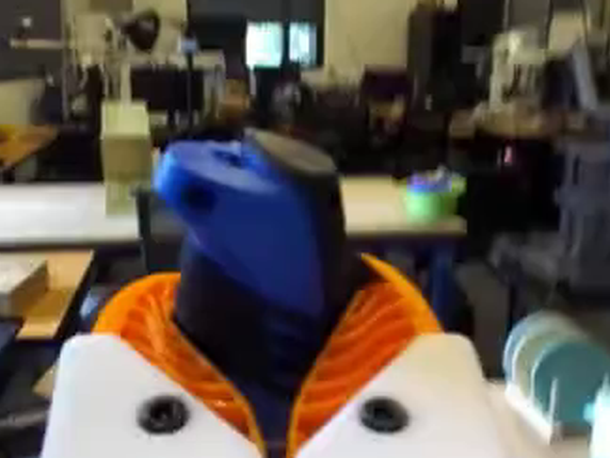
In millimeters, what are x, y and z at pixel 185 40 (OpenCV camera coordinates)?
(-910, -1432, 5159)

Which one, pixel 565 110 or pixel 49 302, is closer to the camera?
pixel 49 302

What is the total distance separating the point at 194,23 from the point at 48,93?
1.228 metres

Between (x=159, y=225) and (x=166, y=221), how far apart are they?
0.025 metres

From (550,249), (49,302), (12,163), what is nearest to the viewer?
(49,302)

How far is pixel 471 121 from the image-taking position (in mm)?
4699

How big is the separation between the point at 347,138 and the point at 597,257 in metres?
1.975

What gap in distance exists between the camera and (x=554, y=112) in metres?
4.761

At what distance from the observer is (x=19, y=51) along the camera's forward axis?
457.2cm

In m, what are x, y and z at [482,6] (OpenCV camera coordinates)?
(1.610, -2.025, 6.328)

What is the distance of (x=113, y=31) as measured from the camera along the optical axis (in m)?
5.145

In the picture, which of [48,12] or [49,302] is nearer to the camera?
[49,302]

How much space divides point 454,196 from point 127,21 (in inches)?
139.45

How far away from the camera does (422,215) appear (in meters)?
2.508

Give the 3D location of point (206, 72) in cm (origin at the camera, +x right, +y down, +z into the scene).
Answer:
(-74.9, -118.2, 514.5)

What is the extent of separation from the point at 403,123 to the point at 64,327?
152.55 inches

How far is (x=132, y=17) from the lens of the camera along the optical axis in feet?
16.870

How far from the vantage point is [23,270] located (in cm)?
160.4

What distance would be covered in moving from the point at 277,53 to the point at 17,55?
2236 mm

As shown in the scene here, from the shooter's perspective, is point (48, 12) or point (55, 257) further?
point (48, 12)

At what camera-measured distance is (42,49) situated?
15.911ft

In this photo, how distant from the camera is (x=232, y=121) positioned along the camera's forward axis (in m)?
4.938

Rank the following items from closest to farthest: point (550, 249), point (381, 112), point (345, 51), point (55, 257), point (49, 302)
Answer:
point (49, 302)
point (55, 257)
point (550, 249)
point (381, 112)
point (345, 51)
